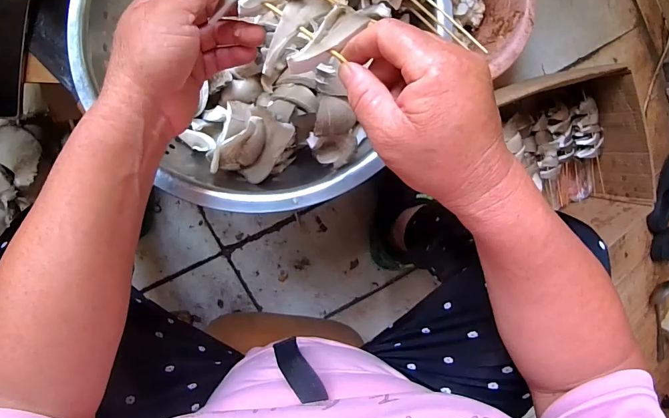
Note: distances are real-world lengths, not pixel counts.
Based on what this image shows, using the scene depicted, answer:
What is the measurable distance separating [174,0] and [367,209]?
562mm

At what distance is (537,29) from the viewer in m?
0.774

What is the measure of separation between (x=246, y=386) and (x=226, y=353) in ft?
0.278

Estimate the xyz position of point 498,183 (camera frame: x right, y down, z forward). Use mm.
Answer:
(93, -12, 221)

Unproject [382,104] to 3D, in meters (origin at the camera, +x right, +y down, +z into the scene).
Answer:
(0.027, -0.057, 0.221)

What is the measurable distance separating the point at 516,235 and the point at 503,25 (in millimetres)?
551

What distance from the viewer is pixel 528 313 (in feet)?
0.813

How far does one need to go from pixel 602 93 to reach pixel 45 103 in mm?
1017

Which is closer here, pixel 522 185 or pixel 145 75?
pixel 145 75

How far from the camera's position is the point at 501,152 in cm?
22.2

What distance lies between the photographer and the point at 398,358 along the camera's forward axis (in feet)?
1.356

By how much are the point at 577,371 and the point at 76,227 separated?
334 mm

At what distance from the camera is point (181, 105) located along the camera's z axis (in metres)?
0.236

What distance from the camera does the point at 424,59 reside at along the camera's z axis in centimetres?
20.1

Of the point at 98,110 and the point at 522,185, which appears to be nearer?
the point at 98,110

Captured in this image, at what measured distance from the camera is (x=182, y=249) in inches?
27.56

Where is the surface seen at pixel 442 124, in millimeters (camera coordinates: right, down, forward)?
(55, -42, 203)

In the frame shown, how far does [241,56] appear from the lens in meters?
0.277

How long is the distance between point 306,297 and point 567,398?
0.559 m

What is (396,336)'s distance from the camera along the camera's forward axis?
1.411ft
